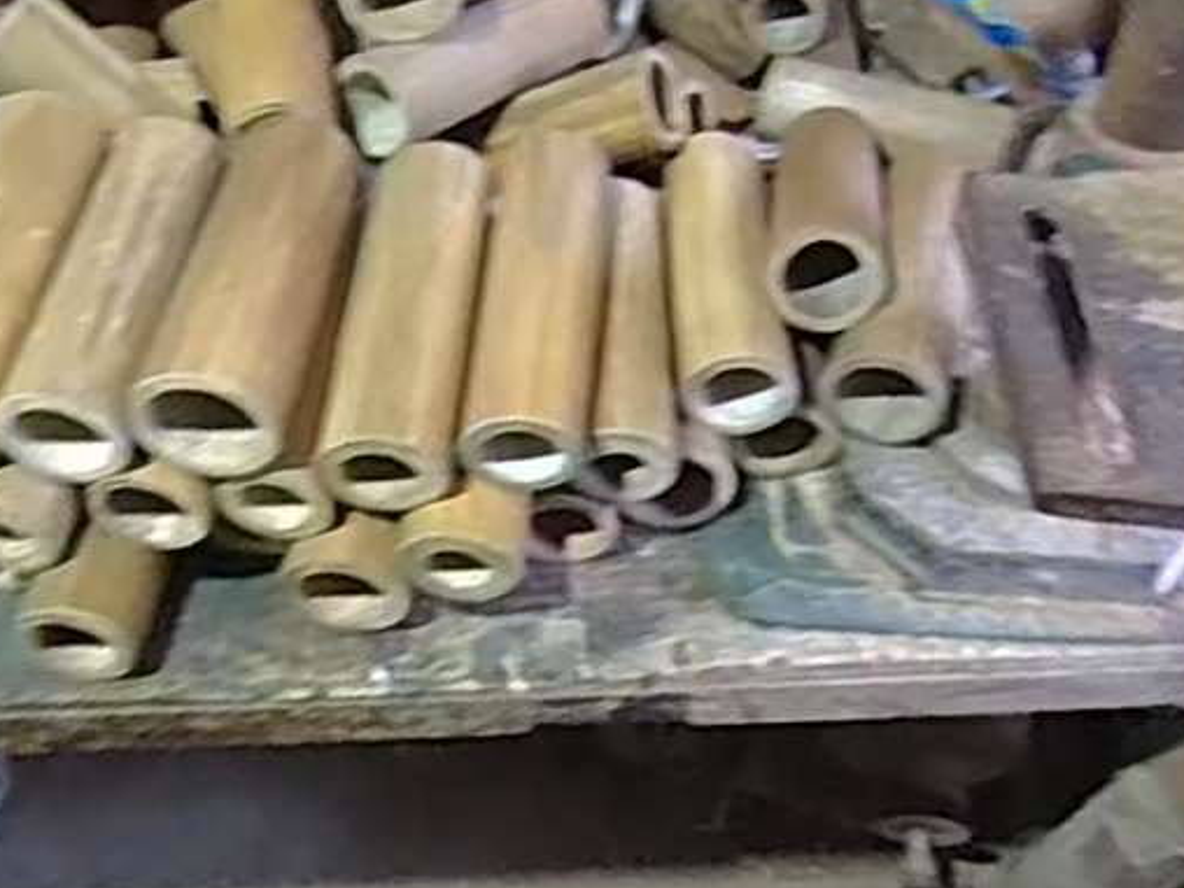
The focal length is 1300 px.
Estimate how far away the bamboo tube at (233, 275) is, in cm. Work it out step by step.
Opposite edges: (331, 121), (189, 473)
Actual size ≈ 16.9 cm
Apparent size = √((331 - 189)² + (473 - 121)²) = 380 px
Distance from the camera = focal length · actual size / apparent size = 1300 · 16.9 / 380 = 57.8 cm
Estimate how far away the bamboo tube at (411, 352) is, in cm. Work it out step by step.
Opposite edges: (425, 142), (381, 513)
Actual size ≈ 17.1 cm
Apparent size = √((425 - 381)² + (513 - 142)²) = 374 px
Distance from the camera = focal length · actual size / apparent size = 1300 · 17.1 / 374 = 59.4 cm
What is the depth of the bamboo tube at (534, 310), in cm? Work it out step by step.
Opposite edges: (560, 129), (517, 492)
Actual size ≈ 16.8 cm
Apparent size = √((560 - 517)² + (492 - 129)²) = 366 px
Distance from the camera = focal length · actual size / apparent size = 1300 · 16.8 / 366 = 59.7 cm
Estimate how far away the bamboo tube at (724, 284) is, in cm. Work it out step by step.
Opposite edges: (695, 135), (750, 435)
Actual size ≈ 15.6 cm
Apparent size = √((750 - 695)² + (435 - 135)²) = 305 px
Distance from the camera = focal length · actual size / apparent size = 1300 · 15.6 / 305 = 66.5 cm
